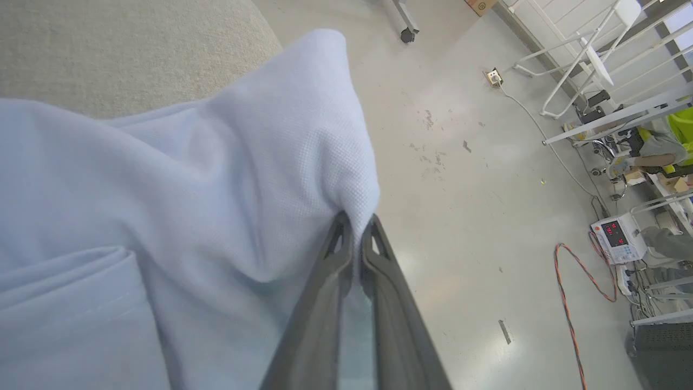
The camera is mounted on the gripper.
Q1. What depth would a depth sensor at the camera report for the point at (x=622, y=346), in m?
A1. 1.21 m

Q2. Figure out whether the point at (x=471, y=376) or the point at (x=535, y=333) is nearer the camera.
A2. the point at (x=471, y=376)

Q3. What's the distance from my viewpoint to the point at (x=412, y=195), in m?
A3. 0.84 m

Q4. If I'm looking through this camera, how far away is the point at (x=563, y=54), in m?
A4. 2.28 m

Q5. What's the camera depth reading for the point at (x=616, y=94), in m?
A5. 2.42 m

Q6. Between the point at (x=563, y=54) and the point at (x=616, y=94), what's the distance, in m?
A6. 0.73 m

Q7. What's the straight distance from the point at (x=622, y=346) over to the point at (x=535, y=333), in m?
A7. 0.79 m

